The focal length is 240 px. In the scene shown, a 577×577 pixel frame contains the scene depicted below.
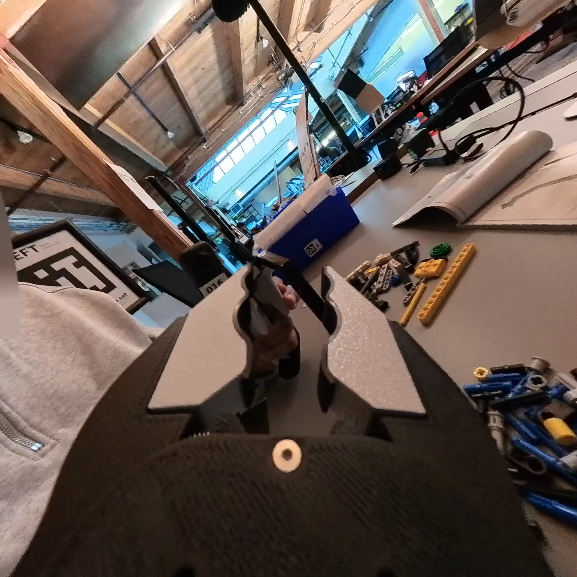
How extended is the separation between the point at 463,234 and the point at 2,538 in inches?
17.44

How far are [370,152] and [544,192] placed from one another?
5.40m

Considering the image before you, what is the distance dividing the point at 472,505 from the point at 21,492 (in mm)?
257

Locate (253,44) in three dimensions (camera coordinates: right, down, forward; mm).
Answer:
(-656, -4569, 4535)

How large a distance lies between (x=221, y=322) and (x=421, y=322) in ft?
0.63

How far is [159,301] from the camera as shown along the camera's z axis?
4.23m

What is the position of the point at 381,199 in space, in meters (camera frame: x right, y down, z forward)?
(0.243, -0.233, 0.630)

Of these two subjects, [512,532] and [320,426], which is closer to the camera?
[512,532]

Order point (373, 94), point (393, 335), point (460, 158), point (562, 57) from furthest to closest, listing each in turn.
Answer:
point (562, 57) → point (373, 94) → point (460, 158) → point (393, 335)

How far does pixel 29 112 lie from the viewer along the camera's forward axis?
5.268ft

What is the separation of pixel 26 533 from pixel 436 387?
0.25 meters

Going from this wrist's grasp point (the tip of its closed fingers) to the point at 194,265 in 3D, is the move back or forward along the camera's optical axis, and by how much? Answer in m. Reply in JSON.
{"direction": "forward", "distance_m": 0.156}

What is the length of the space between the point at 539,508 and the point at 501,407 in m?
0.04

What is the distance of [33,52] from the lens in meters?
1.70

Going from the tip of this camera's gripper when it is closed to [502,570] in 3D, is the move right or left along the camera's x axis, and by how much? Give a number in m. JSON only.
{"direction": "right", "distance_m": 0.033}

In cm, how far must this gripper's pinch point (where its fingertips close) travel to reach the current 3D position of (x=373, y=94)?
306.5

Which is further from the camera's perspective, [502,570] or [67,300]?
[67,300]

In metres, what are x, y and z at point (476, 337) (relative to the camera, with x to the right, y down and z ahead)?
(0.135, 0.036, 0.175)

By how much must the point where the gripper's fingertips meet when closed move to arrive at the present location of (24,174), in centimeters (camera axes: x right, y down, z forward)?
(-345.2, -147.5, 300.9)

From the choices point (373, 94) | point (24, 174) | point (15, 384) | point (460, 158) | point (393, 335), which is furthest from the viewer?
point (24, 174)

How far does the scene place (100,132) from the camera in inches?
137.25

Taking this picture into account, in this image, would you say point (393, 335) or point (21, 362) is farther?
point (21, 362)

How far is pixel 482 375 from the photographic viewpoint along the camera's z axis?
15.1 centimetres

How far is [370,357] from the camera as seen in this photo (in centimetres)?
7.7

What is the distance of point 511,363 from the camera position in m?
0.15

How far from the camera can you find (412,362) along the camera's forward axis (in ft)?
0.25

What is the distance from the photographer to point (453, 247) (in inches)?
10.77
